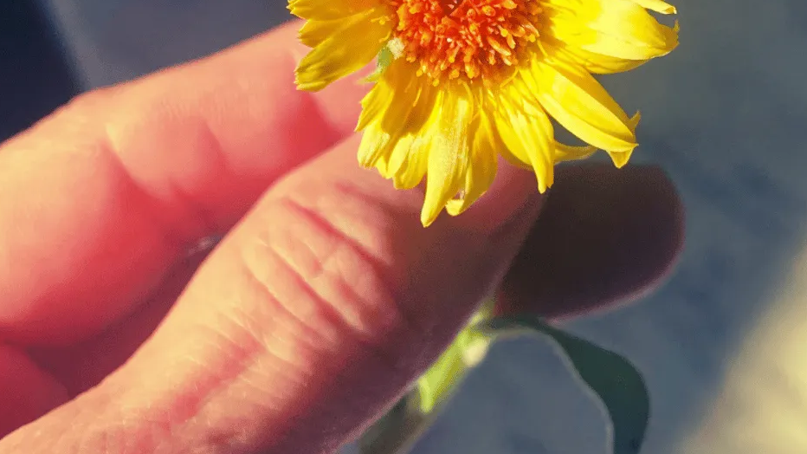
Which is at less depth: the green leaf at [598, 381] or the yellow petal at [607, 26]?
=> the yellow petal
